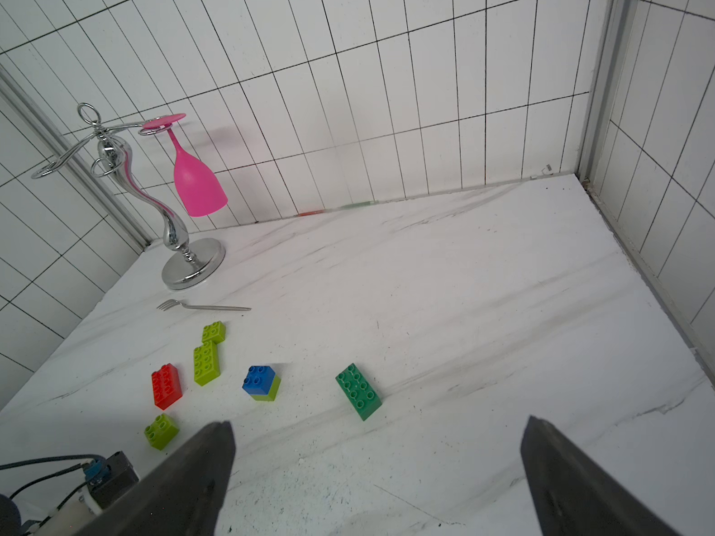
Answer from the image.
Left/right offset of the blue brick at column 262, row 374 with respect to the end effector (millimeters)?

left: 164 mm

I need the approach-axis distance from the fingertips to the blue brick at column 262, row 374. [millimeters]

257 mm

